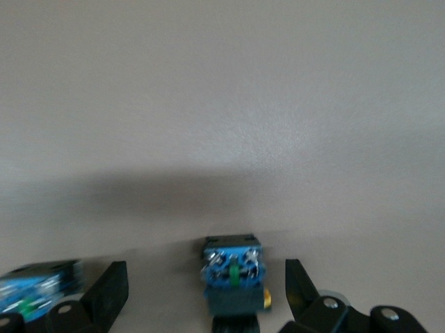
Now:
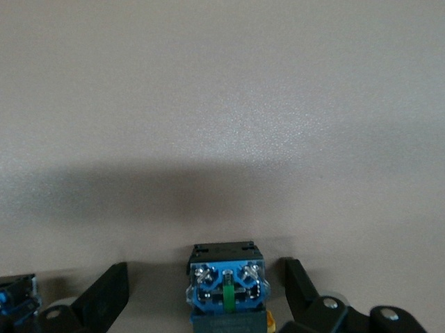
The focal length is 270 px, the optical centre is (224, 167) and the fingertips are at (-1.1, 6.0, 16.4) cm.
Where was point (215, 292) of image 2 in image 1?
[224, 272]
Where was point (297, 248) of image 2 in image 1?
[289, 239]
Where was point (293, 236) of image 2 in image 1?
[286, 230]
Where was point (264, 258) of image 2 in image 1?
[262, 246]
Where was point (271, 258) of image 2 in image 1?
[268, 246]
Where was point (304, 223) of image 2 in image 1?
[296, 220]
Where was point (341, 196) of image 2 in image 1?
[325, 198]
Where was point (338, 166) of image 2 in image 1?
[323, 173]
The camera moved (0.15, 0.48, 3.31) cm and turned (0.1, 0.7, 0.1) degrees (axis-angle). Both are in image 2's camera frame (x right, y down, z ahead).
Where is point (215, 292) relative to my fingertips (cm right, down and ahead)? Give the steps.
In image 1: (224, 272)
Lens distortion: small
Without the rotation = (224, 272) rotated by (-0.1, -0.7, -0.1) degrees = (221, 273)
Parallax in y = 273 - 292 = -19 px
Pixels from centre = 273 - 167 = 106 px
Depth = (focal length · move down - pixels from centre · move ahead) / parallax = (270 · 0.48 - 106 · 3.31) / (-19) = (129.6 - 350.86) / (-19) = -221.26 / (-19) = 11.6 cm
Right of the camera = (x - centre x) · depth / focal length = (215 - 224) · 11.6 / 270 = -0.4 cm
Down from the camera = (y - centre y) · depth / focal length = (292 - 167) · 11.6 / 270 = 5.4 cm
Offset = (right, down, depth) - fingertips = (-0.4, 5.4, 11.6) - (-1.1, 6.0, 16.4) = (0.7, -0.6, -4.8) cm
Between the fingers? maybe
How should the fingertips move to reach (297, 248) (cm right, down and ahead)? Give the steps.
In image 1: (289, 239)
Lens distortion: small
Without the rotation = (289, 239) rotated by (-0.1, -0.7, -0.1) degrees = (286, 239)
Parallax in x = 286 - 297 = -11 px
Pixels from centre = 286 - 224 = 62 px
Depth = (focal length · move right - pixels from centre · move ahead) / parallax = (270 · 0.15 - 62 · 3.31) / (-11) = (40.5 - 205.22) / (-11) = -164.72 / (-11) = 15.0 cm
Right of the camera = (x - centre x) · depth / focal length = (297 - 224) · 15.0 / 270 = 4.1 cm
Down from the camera = (y - centre y) · depth / focal length = (248 - 167) · 15.0 / 270 = 4.5 cm
Offset = (right, down, depth) - fingertips = (4.1, 4.5, 15.0) - (-1.1, 6.0, 16.4) = (5.2, -1.5, -1.4) cm
Between the fingers? no
